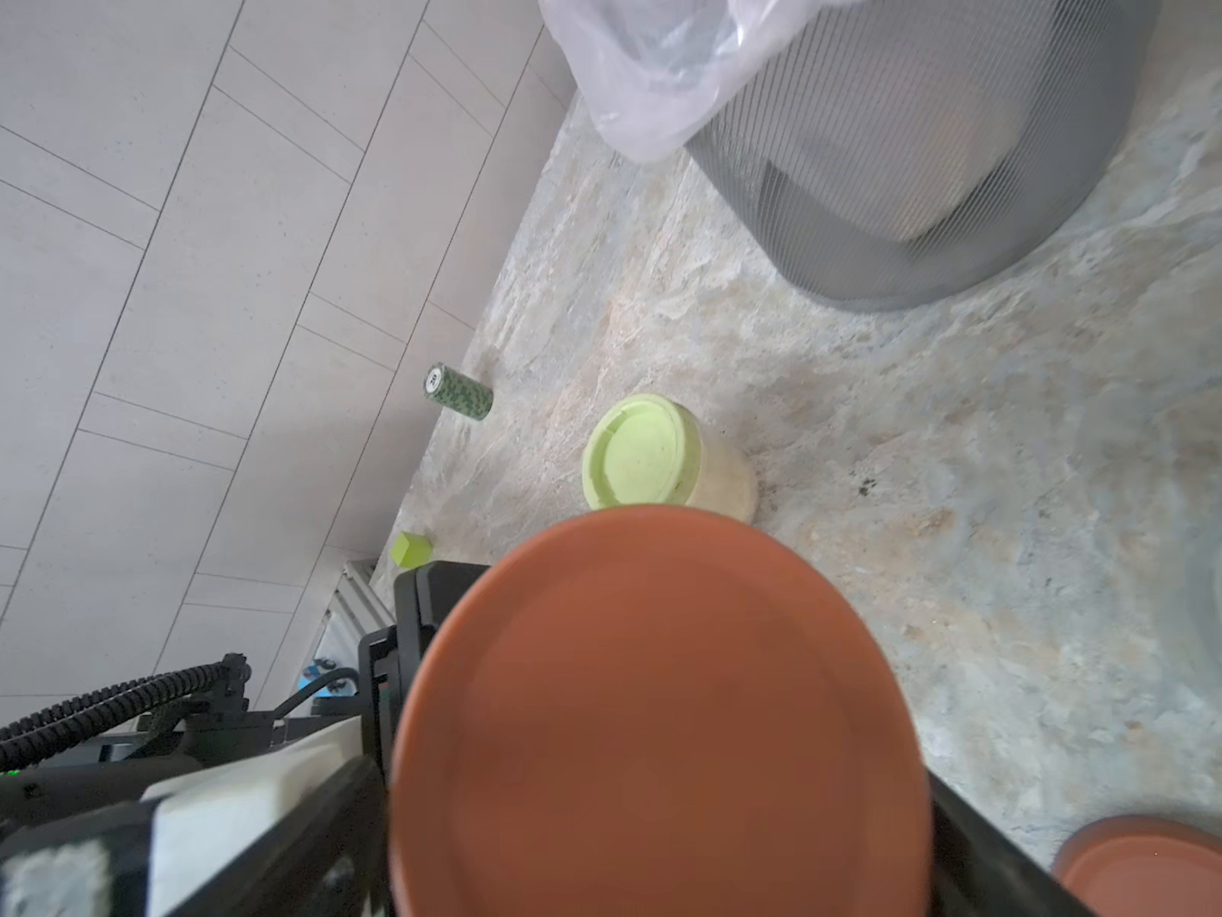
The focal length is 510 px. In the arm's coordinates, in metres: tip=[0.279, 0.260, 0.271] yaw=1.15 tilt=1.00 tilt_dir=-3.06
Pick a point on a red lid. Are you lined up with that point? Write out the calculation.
Red lid: pixel (1143, 867)
Going straight down, the gripper lands at: (905, 728)
Error right in the picture ~ 0.085 m
Error up in the picture ~ -0.046 m
Picture right, in the arm's axes = (cos(yaw), sin(yaw)) = (cos(1.15), sin(1.15)) = (0.408, 0.913)
Picture up, in the arm's axes = (-sin(yaw), cos(yaw)) = (-0.913, 0.408)
Move = error right * picture right + error up * picture up = 0.085 * (0.408, 0.913) + (-0.046) * (-0.913, 0.408) = (0.077, 0.059) m
New position = tip + move = (0.279, 0.260) + (0.077, 0.059) = (0.356, 0.319) m
Distance to move = sqrt(0.077**2 + 0.059**2) = 0.097 m
Lined up (within 0.02 m)? 0.097 >= 0.02, so no
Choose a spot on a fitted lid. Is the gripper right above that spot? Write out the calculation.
Fitted lid: pixel (639, 463)
Going straight down, the gripper lands at: (905, 728)
Error right in the picture ~ -0.107 m
Error up in the picture ~ 0.141 m
Picture right, in the arm's axes = (cos(yaw), sin(yaw)) = (cos(1.15), sin(1.15)) = (0.408, 0.913)
Picture up, in the arm's axes = (-sin(yaw), cos(yaw)) = (-0.913, 0.408)
Move = error right * picture right + error up * picture up = -0.107 * (0.408, 0.913) + 0.141 * (-0.913, 0.408) = (-0.172, -0.040) m
New position = tip + move = (0.279, 0.260) + (-0.172, -0.040) = (0.107, 0.220) m
Distance to move = sqrt((-0.172)**2 + (-0.040)**2) = 0.177 m
Lined up (within 0.02 m)? 0.177 >= 0.02, so no
